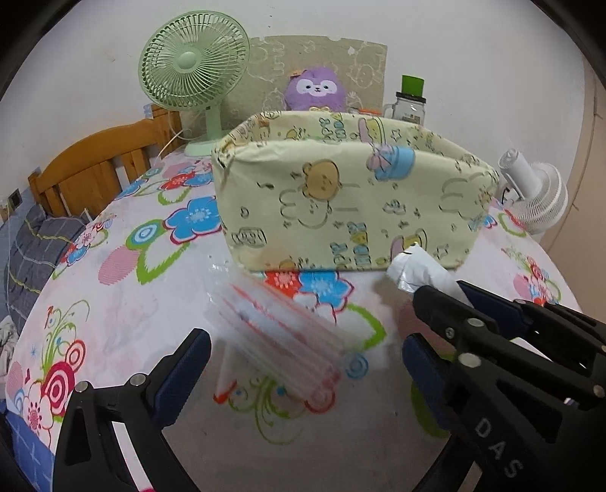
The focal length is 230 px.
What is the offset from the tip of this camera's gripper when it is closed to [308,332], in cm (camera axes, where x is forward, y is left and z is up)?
(0.9, -0.2, -0.7)

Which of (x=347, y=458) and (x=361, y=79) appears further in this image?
(x=361, y=79)

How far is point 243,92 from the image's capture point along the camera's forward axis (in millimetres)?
464

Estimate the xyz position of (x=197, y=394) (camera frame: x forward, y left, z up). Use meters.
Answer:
(0.108, 0.061, -0.074)

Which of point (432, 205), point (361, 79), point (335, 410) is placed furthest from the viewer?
point (361, 79)

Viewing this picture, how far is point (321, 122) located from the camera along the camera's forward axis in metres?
0.218

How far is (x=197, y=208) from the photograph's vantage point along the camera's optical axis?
0.250 m

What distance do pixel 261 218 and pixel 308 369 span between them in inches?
3.58

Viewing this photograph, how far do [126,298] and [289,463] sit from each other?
0.567 ft

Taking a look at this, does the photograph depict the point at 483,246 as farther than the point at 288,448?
Yes

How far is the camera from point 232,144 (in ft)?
0.350

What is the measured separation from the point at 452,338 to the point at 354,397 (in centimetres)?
6.2

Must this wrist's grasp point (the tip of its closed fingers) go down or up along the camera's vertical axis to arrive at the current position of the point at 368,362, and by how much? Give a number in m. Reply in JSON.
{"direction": "down", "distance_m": 0.023}

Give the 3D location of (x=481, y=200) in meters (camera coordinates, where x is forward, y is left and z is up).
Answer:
(0.126, -0.124, 0.045)

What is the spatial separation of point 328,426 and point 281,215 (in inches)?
4.72

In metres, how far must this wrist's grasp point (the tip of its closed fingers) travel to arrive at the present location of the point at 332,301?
0.035

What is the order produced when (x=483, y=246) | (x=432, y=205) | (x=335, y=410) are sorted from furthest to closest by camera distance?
(x=483, y=246) > (x=432, y=205) > (x=335, y=410)

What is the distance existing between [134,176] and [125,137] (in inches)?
5.32

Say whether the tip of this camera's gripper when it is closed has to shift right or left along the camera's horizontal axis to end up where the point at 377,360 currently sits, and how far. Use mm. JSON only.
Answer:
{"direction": "right", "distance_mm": 43}

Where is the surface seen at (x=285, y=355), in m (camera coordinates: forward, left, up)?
(0.129, 0.012, -0.053)

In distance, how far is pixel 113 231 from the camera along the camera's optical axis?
0.222 meters

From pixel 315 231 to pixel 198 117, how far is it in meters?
0.587

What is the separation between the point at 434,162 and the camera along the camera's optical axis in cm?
11.0

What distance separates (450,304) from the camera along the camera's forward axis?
90mm

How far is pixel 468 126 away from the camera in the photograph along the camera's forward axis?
1.632 feet

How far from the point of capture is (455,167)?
111 mm

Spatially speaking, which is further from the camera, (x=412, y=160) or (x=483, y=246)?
(x=483, y=246)
